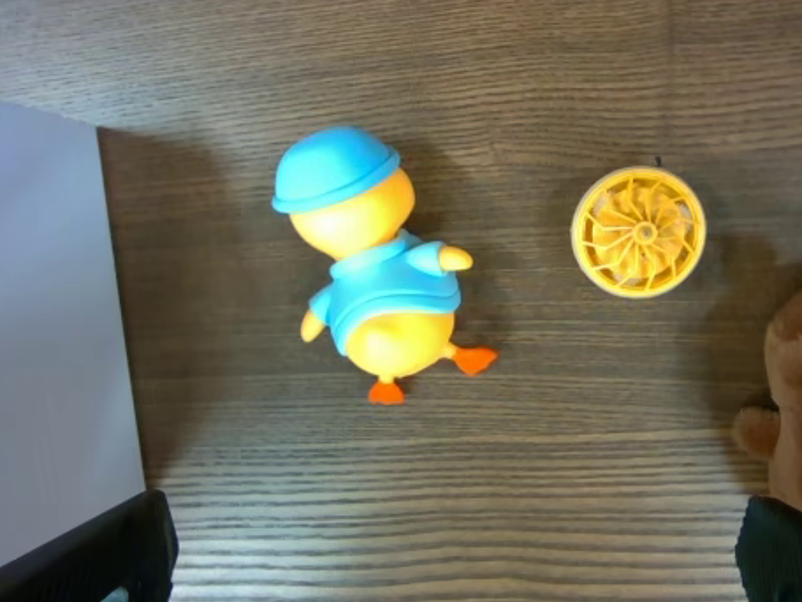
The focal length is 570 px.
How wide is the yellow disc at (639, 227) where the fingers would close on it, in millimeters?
That'd be about 52 millimeters.

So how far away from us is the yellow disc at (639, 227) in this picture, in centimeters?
It's about 21.8 centimeters away.

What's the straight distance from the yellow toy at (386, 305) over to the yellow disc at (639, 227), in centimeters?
10.1 centimeters

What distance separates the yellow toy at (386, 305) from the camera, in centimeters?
It's about 21.6 centimeters away.

